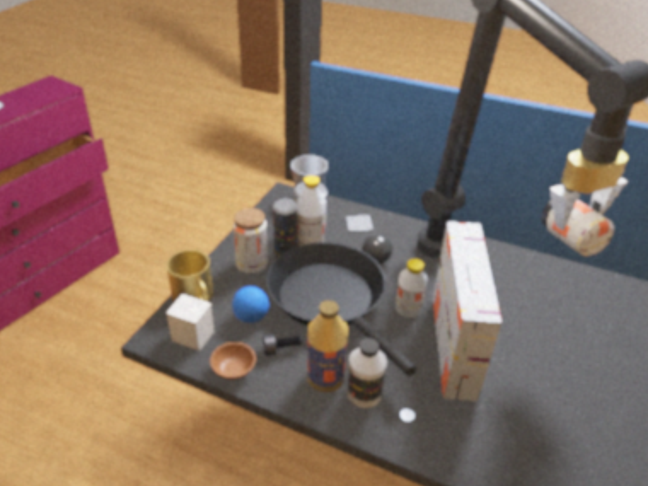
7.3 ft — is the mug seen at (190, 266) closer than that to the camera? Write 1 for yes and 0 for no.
1
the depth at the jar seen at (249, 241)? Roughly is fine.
4 ft.
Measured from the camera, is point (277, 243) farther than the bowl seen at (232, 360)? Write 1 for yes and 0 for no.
1
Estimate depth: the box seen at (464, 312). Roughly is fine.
3 ft.
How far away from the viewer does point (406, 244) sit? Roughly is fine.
5 ft.
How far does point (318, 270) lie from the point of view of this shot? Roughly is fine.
4 ft.
